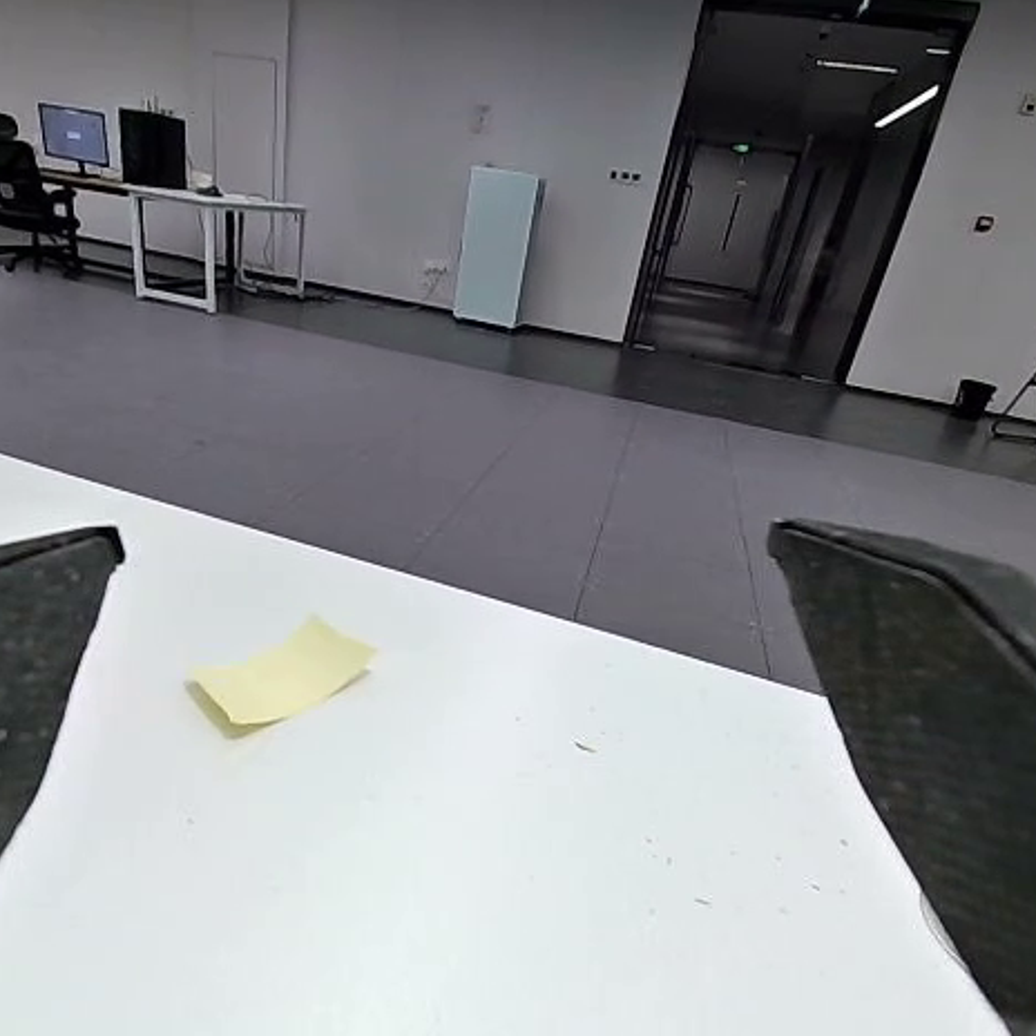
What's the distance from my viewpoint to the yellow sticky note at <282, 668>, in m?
0.362
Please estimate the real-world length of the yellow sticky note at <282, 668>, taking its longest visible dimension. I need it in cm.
8.8
